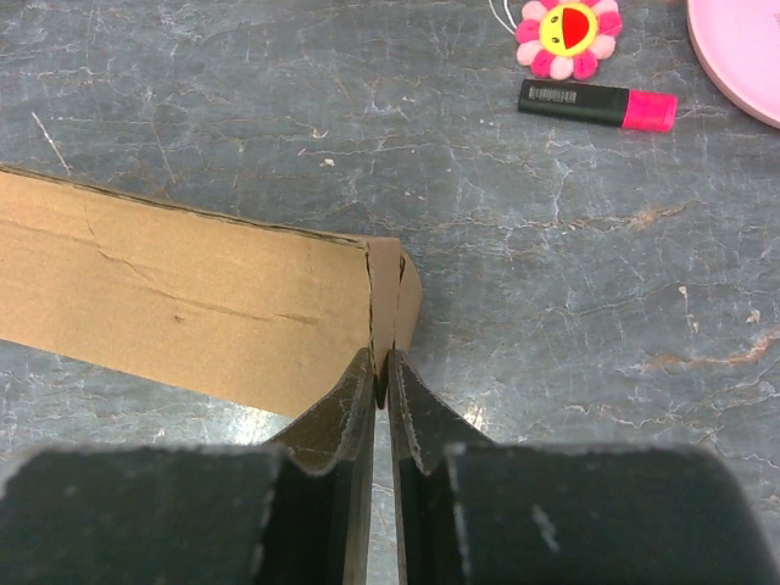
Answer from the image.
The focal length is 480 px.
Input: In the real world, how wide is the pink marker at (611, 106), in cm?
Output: 2.5 centimeters
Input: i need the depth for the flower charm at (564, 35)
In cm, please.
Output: 33.6 centimeters
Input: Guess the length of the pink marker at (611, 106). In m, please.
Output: 0.105 meters
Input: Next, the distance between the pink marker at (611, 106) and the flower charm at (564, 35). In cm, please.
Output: 6.1 centimeters
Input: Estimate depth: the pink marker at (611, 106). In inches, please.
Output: 12.9 inches
